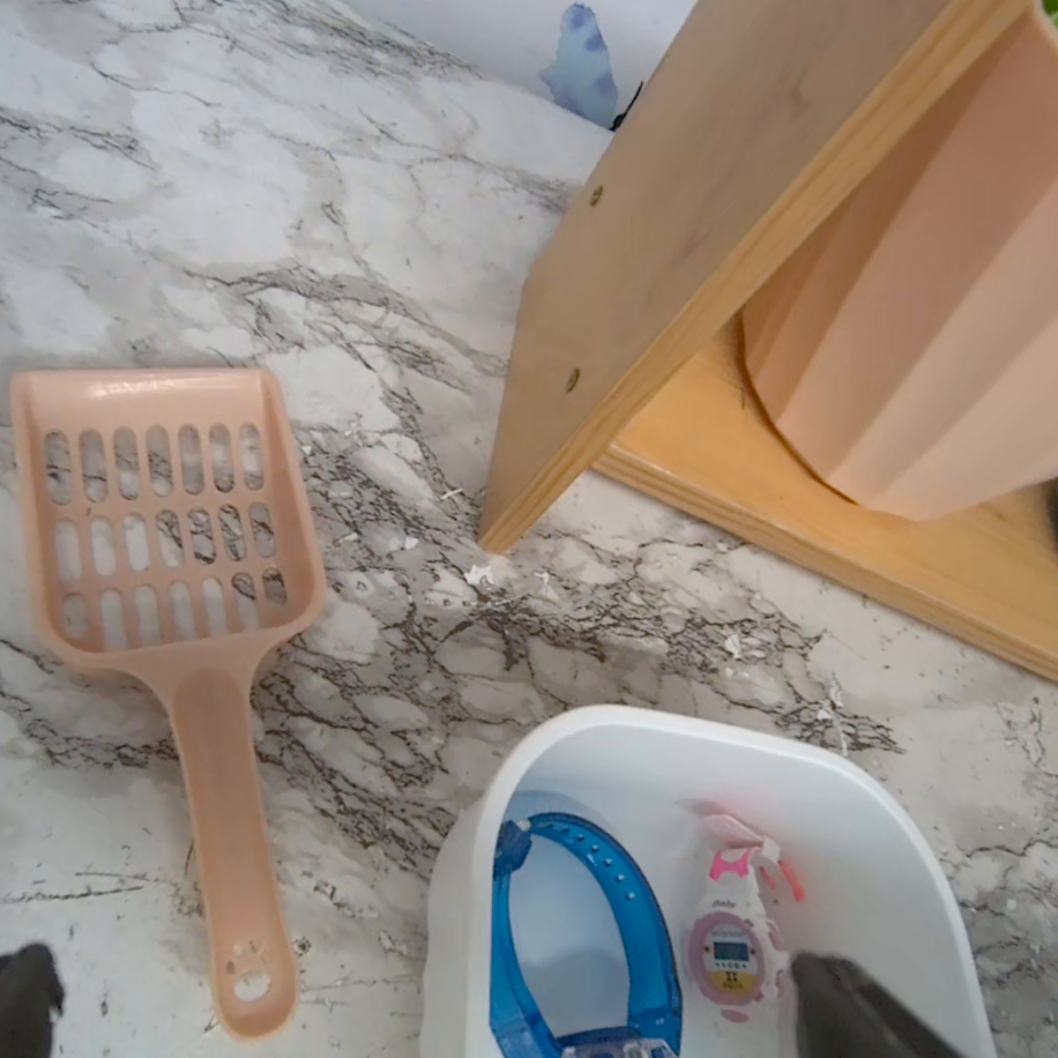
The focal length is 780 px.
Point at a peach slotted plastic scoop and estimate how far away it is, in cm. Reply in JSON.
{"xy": [179, 580], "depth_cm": 26.2}
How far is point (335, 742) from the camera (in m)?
0.26
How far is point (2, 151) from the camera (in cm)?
30.9
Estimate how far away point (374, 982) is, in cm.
23.4
